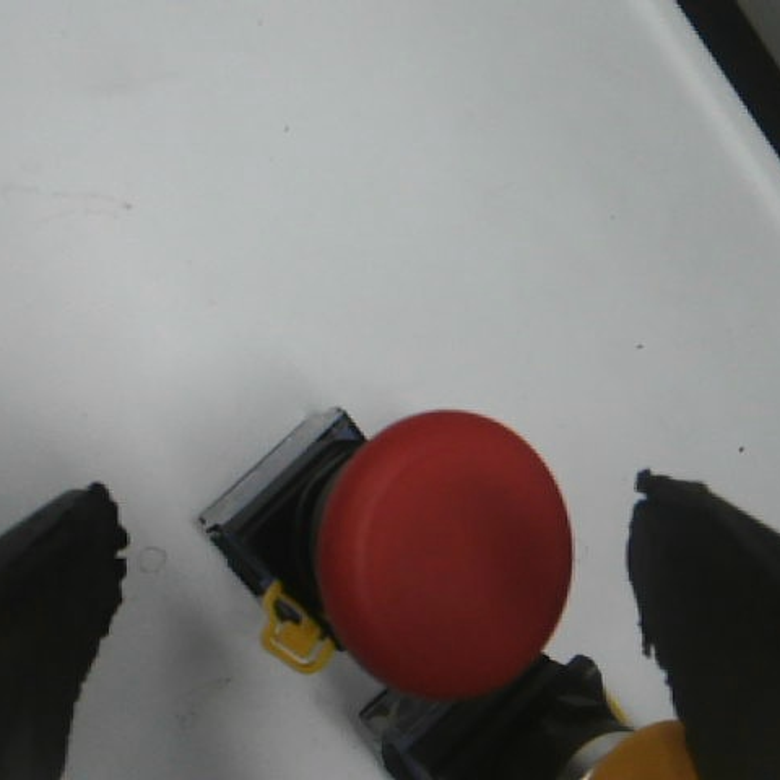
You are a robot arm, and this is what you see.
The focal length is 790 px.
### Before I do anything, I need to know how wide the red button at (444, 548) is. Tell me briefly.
In reality, the red button at (444, 548) is 0.037 m wide.

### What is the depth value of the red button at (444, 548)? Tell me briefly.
The red button at (444, 548) has a depth from the camera of 0.108 m.

